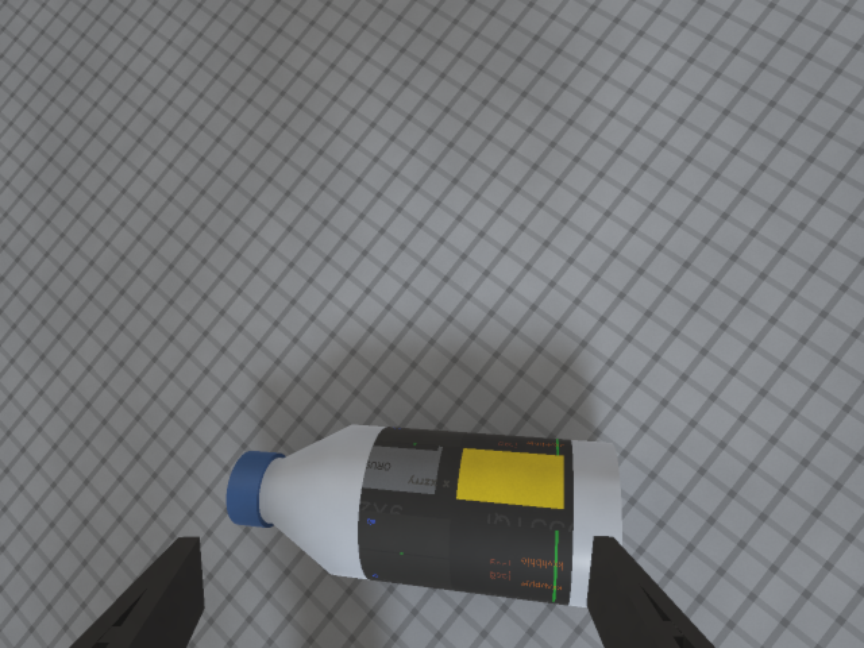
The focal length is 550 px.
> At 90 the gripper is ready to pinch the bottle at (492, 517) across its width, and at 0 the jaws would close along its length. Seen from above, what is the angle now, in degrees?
3
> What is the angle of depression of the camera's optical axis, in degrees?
75
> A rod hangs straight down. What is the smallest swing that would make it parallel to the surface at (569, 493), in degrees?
65
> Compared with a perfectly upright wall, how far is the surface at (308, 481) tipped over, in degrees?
56
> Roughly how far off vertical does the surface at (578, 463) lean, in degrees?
41
